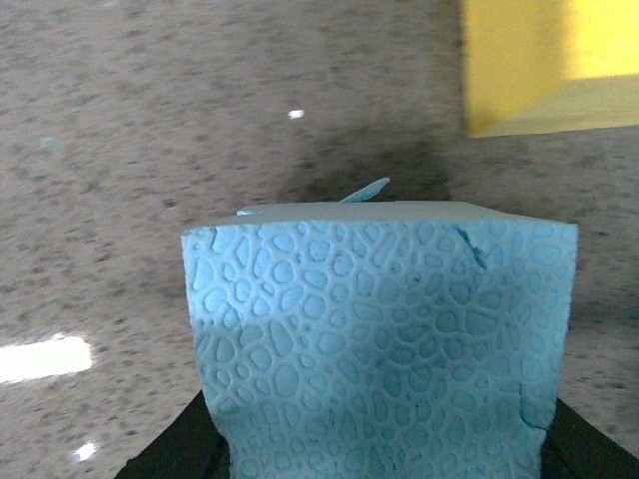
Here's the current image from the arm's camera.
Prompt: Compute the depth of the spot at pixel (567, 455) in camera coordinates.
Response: 2.4 inches.

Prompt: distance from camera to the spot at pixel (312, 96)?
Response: 4.7 inches.

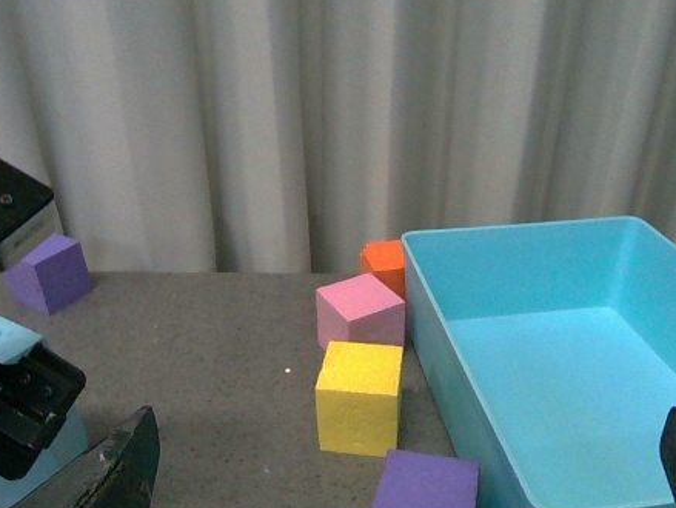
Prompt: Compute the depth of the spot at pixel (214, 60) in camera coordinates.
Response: 25.0 inches.

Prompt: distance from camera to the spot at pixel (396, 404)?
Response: 16.8 inches.

